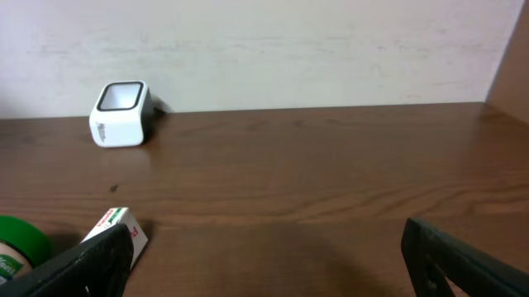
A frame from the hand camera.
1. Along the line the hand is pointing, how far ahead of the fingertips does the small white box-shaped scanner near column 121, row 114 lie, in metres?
approximately 0.368 m
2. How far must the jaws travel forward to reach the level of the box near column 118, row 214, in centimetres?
approximately 14.0 cm
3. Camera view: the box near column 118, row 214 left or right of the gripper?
left
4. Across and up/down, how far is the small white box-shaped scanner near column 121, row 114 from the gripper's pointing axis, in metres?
0.244 m left; 0.067 m down
